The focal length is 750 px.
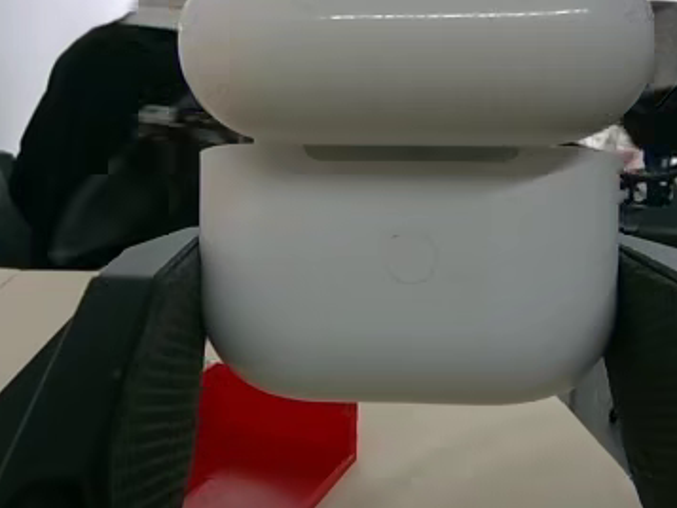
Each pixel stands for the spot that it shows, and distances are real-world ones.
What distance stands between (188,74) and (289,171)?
0.016 metres

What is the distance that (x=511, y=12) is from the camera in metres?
0.073

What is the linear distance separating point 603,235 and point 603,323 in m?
0.010

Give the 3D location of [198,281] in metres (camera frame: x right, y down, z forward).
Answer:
(-0.017, 0.003, 0.092)

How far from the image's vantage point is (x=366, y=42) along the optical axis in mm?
75

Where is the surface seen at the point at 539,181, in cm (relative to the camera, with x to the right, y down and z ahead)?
(2.3, -0.8, 8.4)

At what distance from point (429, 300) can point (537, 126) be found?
23 mm

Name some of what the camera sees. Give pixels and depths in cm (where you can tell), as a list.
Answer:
- person (124, 108)
- case (410, 175): 8.6 cm

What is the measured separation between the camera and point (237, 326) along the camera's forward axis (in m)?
0.090

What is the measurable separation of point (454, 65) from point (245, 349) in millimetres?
41

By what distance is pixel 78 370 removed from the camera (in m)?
0.068

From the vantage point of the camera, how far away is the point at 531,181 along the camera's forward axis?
0.276 feet

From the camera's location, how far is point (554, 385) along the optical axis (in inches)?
3.47

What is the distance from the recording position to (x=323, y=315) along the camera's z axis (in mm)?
88

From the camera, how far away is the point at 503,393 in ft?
0.287
